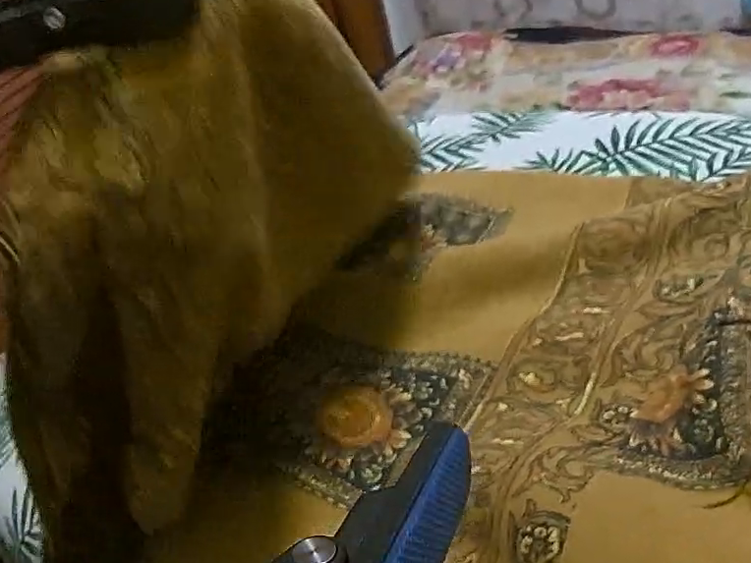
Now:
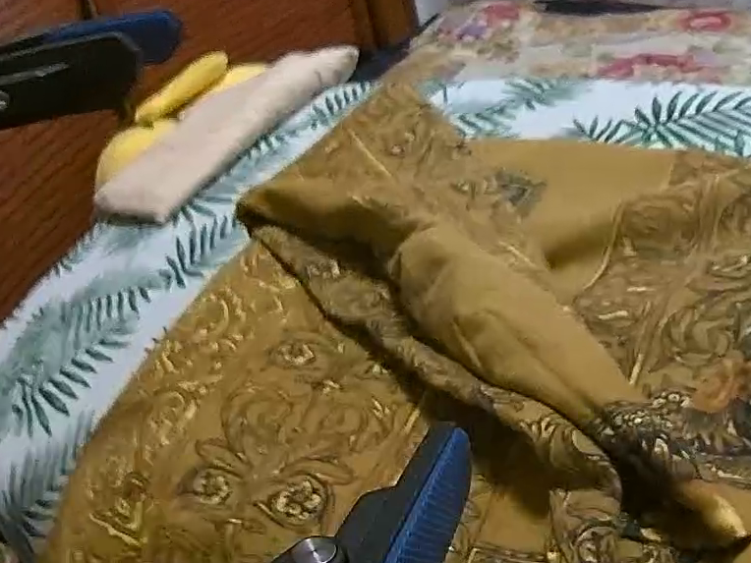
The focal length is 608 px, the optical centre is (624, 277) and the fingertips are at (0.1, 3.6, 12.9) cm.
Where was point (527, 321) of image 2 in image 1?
[487, 344]
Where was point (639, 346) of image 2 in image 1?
[593, 365]
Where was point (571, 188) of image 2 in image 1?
[532, 216]
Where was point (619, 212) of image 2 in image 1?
[575, 234]
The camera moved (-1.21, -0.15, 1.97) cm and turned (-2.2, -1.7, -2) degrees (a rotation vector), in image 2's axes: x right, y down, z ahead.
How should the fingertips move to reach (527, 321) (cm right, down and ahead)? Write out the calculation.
Match in image 1: (487, 344)
Lens distortion: too large to triangulate
Depth by eye ≈ 19.3 cm
Right of the camera = (x - centre x) · depth / focal length = (527 - 624) · 19.3 / 608 = -3.1 cm
Down from the camera = (y - centre y) · depth / focal length = (321 - 277) · 19.3 / 608 = 1.4 cm
Offset = (right, down, depth) - fingertips = (-3.1, 1.4, 19.3) - (0.1, 3.6, 12.9) = (-3.2, -2.2, 6.4) cm
Would the fingertips close on that exact spot? no
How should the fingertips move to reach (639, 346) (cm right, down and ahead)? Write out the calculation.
Match in image 1: (593, 365)
Lens distortion: small
With the camera's turn undone = (593, 365) rotated by (2.2, 1.7, 2) degrees = (609, 340)
Parallax in x = 609 - 639 = -30 px
Pixels from centre = 609 - 624 = -15 px
Depth = (focal length · move right - pixels from centre · move ahead) / parallax = (608 · (-1.21) - (-15) · 1.97) / (-30) = (-735.68 - (-29.55)) / (-30) = -706.13 / (-30) = 23.5 cm
Right of the camera = (x - centre x) · depth / focal length = (639 - 624) · 23.5 / 608 = 0.6 cm
Down from the camera = (y - centre y) · depth / focal length = (346 - 277) · 23.5 / 608 = 2.7 cm
Offset = (right, down, depth) - fingertips = (0.6, 2.7, 23.5) - (0.1, 3.6, 12.9) = (0.5, -0.9, 10.6) cm
Would the fingertips close on that exact spot? no
